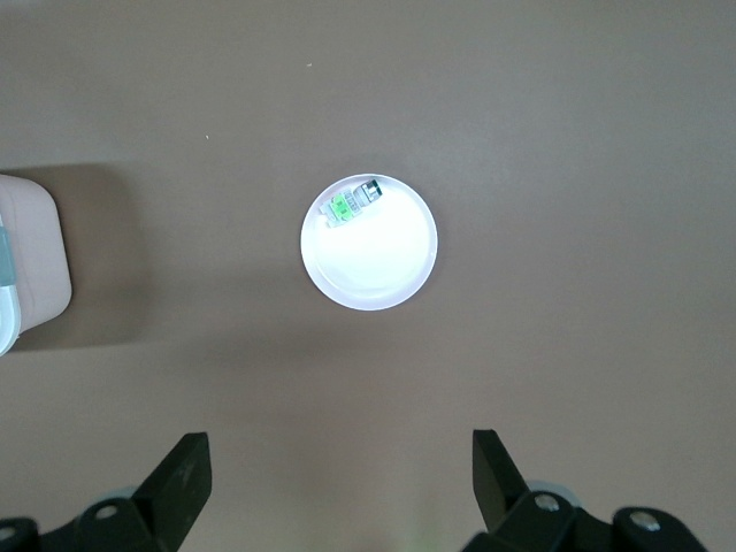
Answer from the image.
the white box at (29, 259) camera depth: 534 millimeters
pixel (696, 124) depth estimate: 587 millimeters
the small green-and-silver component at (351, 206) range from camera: 582 millimeters
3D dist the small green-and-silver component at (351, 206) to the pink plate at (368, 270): 95 millimeters
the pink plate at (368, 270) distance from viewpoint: 622 millimeters
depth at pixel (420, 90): 586 millimeters
